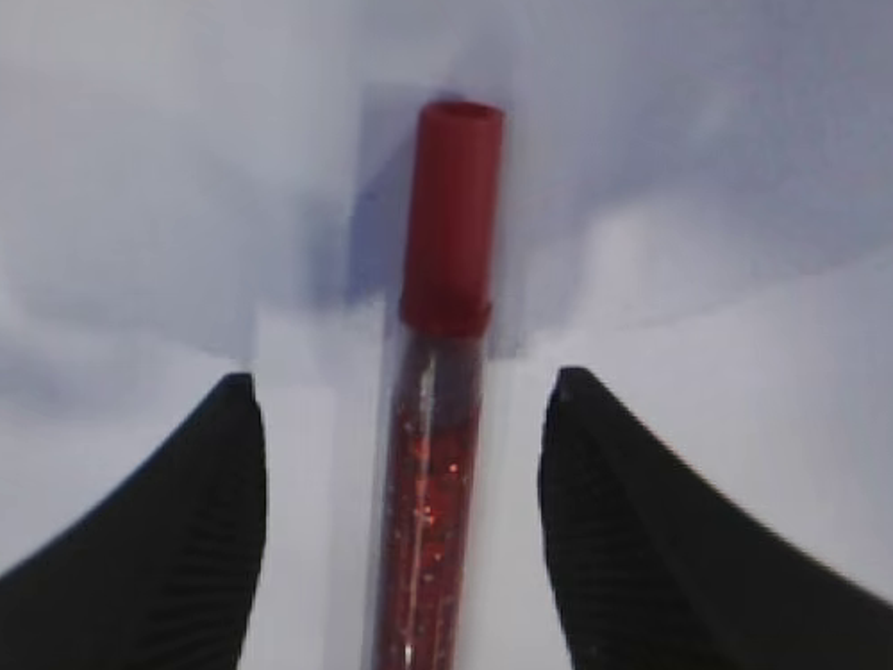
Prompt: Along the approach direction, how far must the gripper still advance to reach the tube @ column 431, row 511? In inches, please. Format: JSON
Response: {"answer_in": 0.3}

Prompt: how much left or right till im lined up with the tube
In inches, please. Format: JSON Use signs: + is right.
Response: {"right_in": 0.2}

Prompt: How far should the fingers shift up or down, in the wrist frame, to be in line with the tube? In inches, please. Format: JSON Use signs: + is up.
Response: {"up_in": -1.1}

